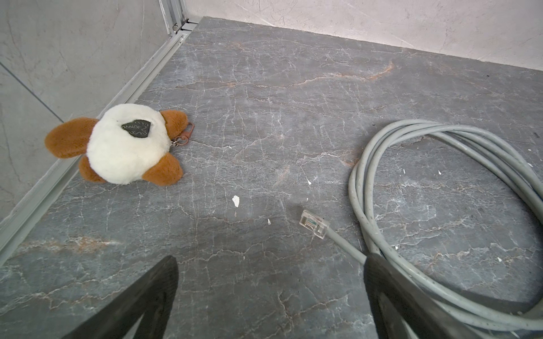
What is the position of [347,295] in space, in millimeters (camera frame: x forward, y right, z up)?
(140, 56, -92)

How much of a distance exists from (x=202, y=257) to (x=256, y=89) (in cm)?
20.3

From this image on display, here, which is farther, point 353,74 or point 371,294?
point 353,74

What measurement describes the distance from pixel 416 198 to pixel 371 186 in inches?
1.85

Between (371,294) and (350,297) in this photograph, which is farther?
(350,297)

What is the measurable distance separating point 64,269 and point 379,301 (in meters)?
0.206

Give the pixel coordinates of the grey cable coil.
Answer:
[359, 191]

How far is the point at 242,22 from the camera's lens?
14.87 inches

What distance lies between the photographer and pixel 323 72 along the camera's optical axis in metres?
0.295

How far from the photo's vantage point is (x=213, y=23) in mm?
368

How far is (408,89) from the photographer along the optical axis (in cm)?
28.3

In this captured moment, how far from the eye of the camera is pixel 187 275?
0.140 metres

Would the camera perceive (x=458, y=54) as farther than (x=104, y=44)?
Yes

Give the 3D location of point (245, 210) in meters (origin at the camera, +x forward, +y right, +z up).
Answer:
(0.170, -0.023, -0.042)

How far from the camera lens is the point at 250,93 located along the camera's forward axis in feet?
0.846

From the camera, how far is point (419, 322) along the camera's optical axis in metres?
0.062

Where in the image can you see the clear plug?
(314,225)

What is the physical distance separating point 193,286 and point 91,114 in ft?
0.894

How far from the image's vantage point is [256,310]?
0.132m
